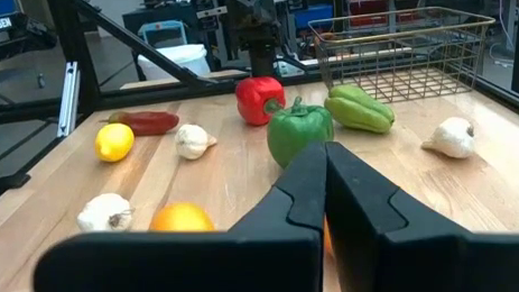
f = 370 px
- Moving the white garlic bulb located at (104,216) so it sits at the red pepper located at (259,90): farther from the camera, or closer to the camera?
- Farther
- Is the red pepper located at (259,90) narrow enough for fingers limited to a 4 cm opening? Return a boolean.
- False
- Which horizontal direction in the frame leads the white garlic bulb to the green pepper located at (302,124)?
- Right
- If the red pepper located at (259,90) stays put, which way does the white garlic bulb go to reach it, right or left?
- Right
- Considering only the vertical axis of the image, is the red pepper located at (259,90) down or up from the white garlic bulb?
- Up
